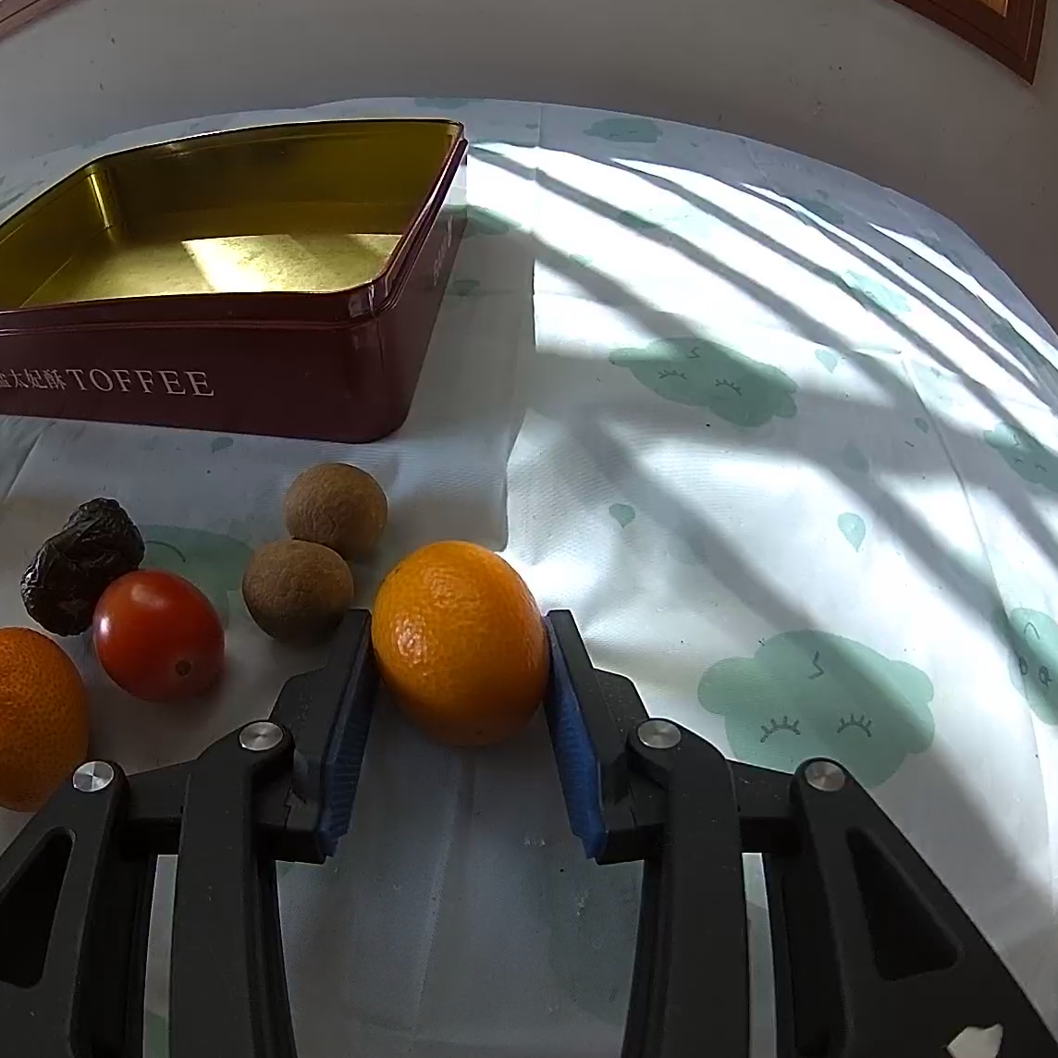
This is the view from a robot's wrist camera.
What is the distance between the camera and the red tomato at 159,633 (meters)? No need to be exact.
0.10 meters.
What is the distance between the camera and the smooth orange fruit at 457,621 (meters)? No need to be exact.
0.10 meters.
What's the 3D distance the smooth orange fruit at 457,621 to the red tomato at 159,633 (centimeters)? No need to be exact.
6 centimeters.
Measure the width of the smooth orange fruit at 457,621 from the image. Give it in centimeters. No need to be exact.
3 centimeters.
